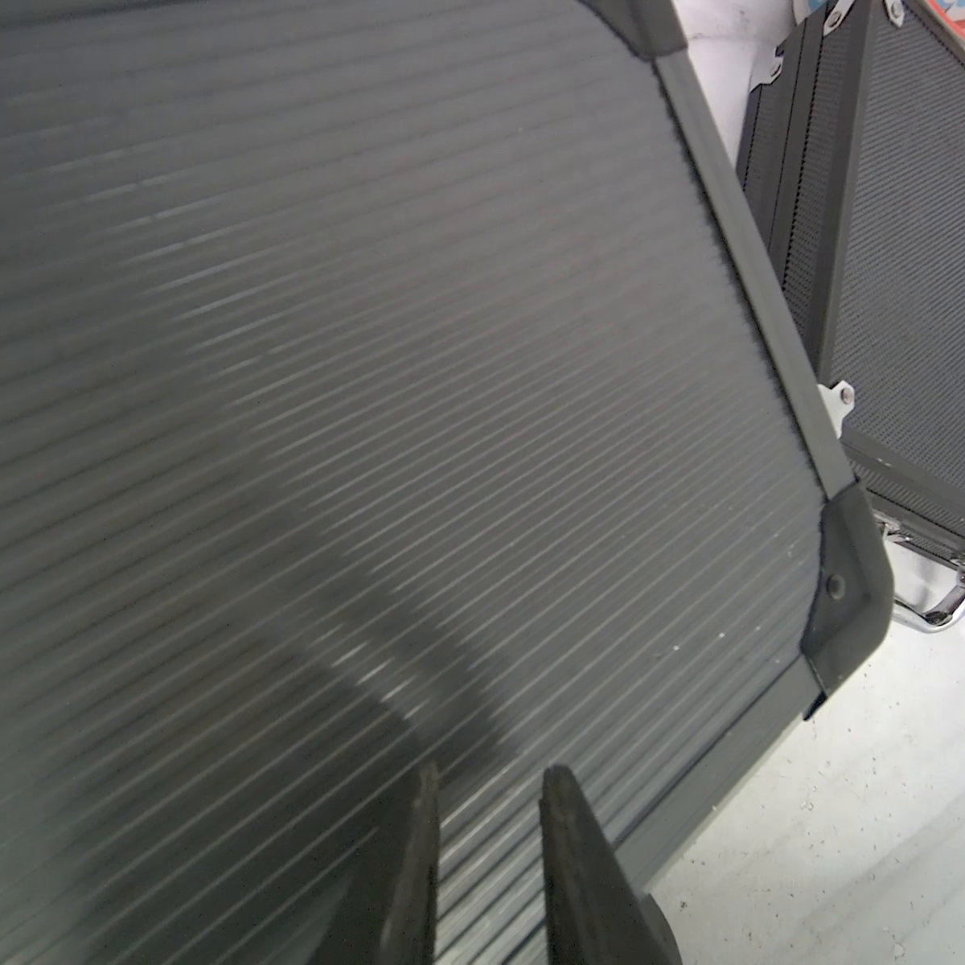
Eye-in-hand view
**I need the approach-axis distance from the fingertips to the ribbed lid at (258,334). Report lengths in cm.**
The ribbed lid at (258,334) is 3.2cm ahead.

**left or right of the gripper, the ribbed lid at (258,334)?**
Pretty sure it's left.

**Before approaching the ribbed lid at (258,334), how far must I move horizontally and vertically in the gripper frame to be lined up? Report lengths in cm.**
Go 3.5cm to the left and 6.7cm up.

